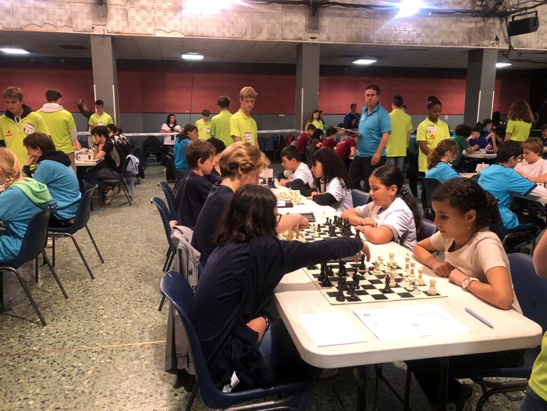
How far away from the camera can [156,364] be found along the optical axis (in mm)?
2451

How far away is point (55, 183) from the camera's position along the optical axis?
393 cm

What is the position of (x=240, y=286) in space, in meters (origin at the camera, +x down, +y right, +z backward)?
(0.30, -0.12, -1.54)

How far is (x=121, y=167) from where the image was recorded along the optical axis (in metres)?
6.96

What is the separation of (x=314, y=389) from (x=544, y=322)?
44.9 inches

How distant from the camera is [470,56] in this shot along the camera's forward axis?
9680 millimetres

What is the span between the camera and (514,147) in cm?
393

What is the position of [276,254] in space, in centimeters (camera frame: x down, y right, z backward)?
(18, 1, -156)

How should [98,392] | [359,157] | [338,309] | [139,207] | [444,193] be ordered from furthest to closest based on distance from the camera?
[139,207], [359,157], [98,392], [444,193], [338,309]

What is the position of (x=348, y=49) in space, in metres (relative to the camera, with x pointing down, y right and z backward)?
(-3.91, 1.89, -10.59)

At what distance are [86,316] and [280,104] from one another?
11.5m

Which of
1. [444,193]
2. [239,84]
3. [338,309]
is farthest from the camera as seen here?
[239,84]

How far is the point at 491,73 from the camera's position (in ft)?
30.7

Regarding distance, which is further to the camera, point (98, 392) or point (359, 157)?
point (359, 157)

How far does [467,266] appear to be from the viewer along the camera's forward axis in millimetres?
1796

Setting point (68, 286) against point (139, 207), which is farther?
point (139, 207)

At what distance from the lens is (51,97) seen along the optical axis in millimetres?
5668

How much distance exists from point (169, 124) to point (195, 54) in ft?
6.73

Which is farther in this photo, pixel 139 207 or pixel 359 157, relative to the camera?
pixel 139 207

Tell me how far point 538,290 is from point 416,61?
1240 centimetres

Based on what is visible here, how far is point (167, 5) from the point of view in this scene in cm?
801

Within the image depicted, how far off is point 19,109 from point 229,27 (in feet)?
15.4

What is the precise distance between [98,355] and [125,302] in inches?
29.6
